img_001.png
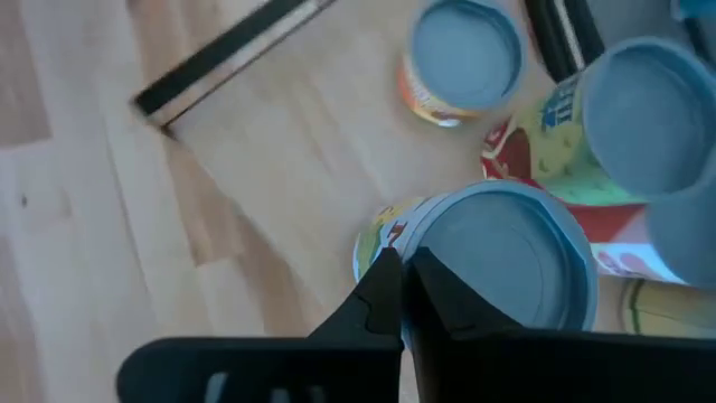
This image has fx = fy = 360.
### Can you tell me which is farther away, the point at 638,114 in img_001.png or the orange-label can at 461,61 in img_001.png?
The orange-label can at 461,61 in img_001.png

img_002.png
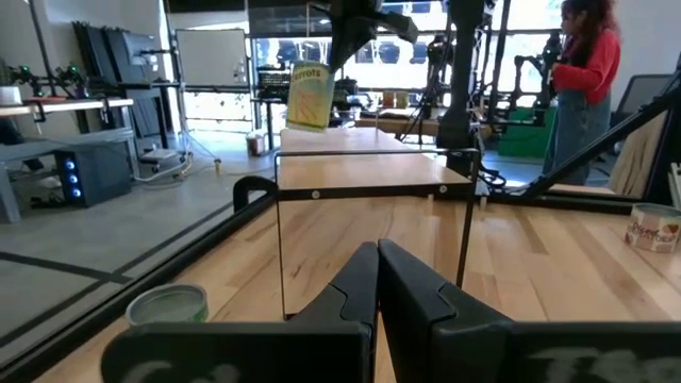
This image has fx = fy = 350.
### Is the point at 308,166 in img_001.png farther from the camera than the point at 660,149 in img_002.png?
No

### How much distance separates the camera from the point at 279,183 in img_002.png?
Roughly 13.6 inches

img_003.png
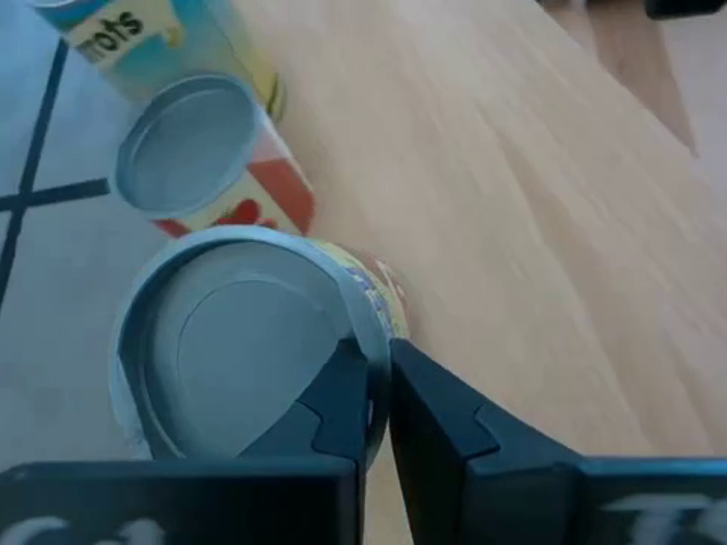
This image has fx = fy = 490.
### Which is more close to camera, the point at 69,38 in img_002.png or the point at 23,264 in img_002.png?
The point at 23,264 in img_002.png

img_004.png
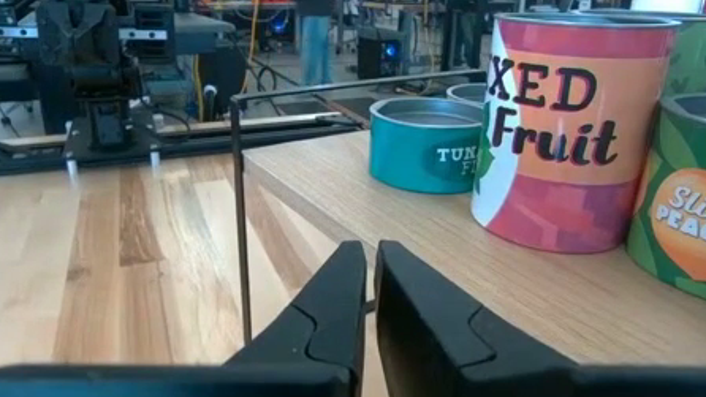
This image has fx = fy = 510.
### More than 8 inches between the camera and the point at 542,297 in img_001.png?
No

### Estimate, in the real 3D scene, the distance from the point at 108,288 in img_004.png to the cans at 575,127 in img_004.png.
Roughly 15.1 inches

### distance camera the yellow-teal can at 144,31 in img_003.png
Roughly 6.6 inches

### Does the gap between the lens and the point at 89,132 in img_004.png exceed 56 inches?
No

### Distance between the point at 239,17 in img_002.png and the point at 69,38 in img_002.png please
Roughly 73.8 inches

